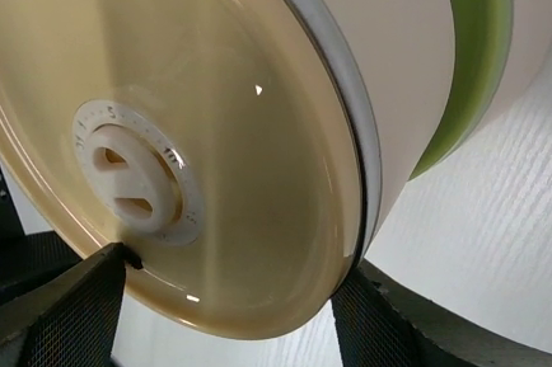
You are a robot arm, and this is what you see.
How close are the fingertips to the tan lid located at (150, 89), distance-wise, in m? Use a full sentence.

The straight-line distance between the gripper tips and the tan lid located at (150, 89) is 0.067 meters.

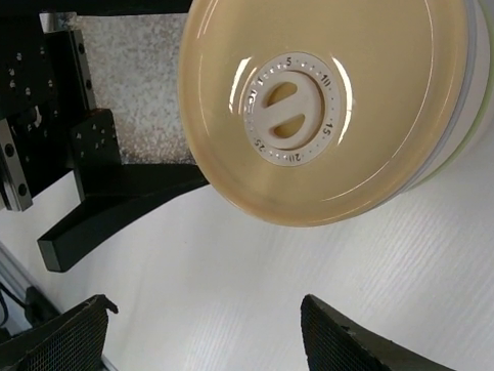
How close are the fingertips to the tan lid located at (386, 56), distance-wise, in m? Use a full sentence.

The straight-line distance between the gripper tips and the tan lid located at (386, 56) is 0.103 meters.

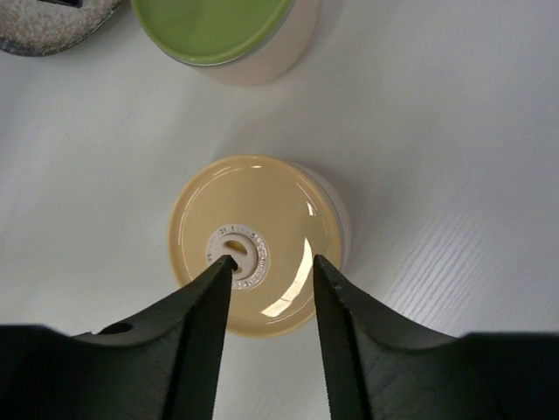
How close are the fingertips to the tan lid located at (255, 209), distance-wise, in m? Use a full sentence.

The straight-line distance between the gripper tips and the tan lid located at (255, 209) is 0.068 meters.

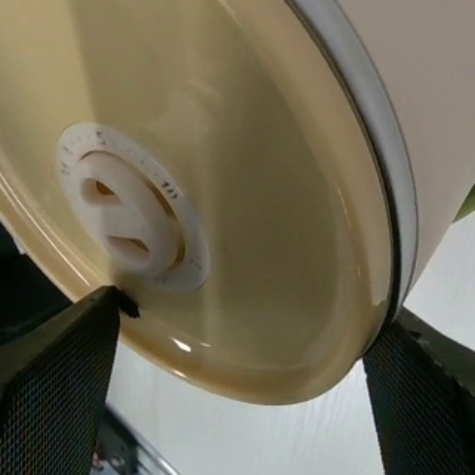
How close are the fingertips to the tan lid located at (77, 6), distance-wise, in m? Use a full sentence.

The straight-line distance between the gripper tips and the tan lid located at (77, 6) is 0.083 meters.

